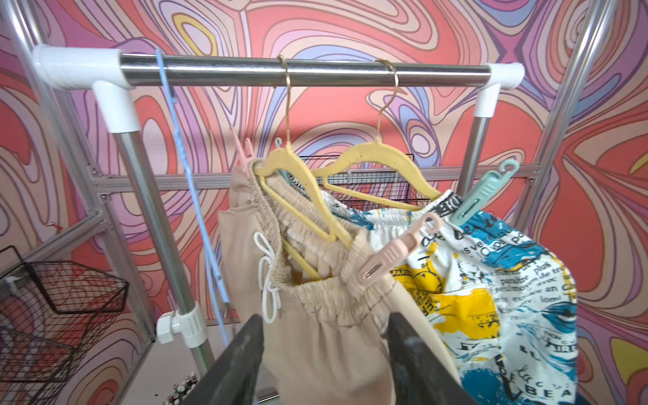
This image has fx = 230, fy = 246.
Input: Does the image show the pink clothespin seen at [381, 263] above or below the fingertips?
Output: above
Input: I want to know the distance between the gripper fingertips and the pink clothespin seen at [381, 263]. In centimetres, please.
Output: 7.9 cm
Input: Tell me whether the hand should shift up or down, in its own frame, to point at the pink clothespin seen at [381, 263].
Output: down
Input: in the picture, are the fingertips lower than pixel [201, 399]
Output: no
